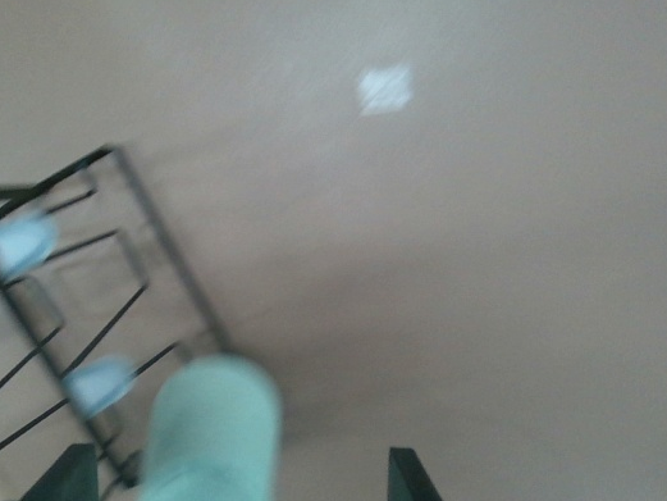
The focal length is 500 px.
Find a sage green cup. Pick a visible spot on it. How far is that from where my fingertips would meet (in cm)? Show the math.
Where the fingertips would meet: at (247, 458), depth ≈ 16.4 cm
Sage green cup: at (209, 478), depth ≈ 23.1 cm
Ahead = object depth − fingertip depth = 23.1 − 16.4 = 6.7 cm
Right of the fingertips ≈ -2.2 cm
Down from the fingertips ≈ 3.4 cm
Distance = √(ahead² + right² + down²) = √(6.7² + (-2.2)² + 3.4²) = 7.8 cm
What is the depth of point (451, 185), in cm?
32.4
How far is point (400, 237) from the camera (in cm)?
33.4
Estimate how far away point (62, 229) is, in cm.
35.3
